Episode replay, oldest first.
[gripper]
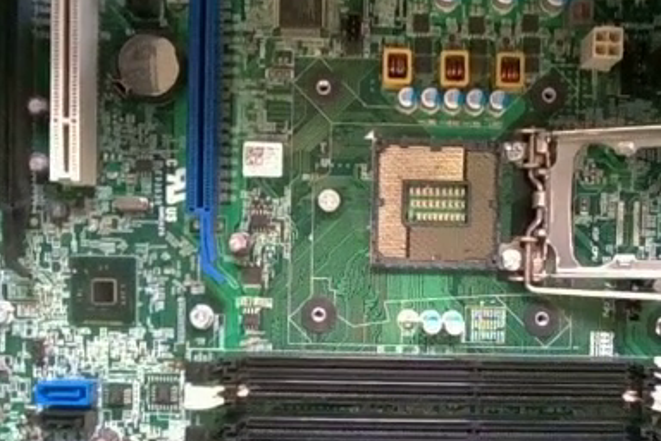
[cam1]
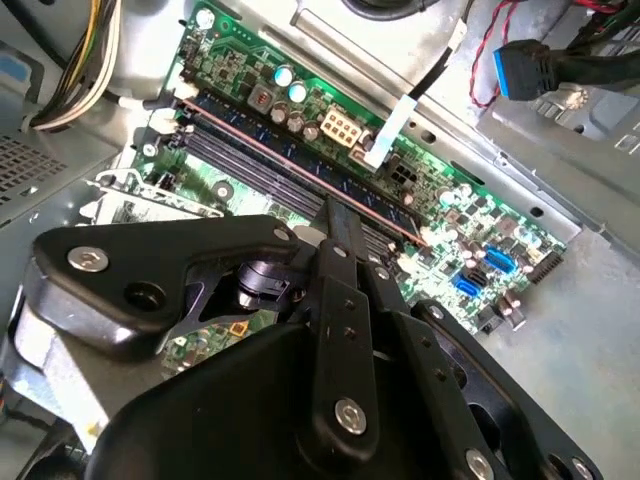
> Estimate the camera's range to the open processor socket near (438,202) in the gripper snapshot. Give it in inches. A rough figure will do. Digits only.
9
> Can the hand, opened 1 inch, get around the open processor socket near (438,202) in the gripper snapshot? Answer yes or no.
No.
